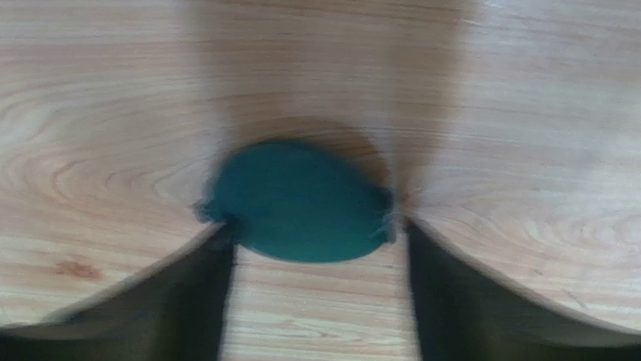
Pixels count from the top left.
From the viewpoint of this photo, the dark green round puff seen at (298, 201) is 13.5 cm away.
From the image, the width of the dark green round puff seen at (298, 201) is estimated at 5.7 cm.
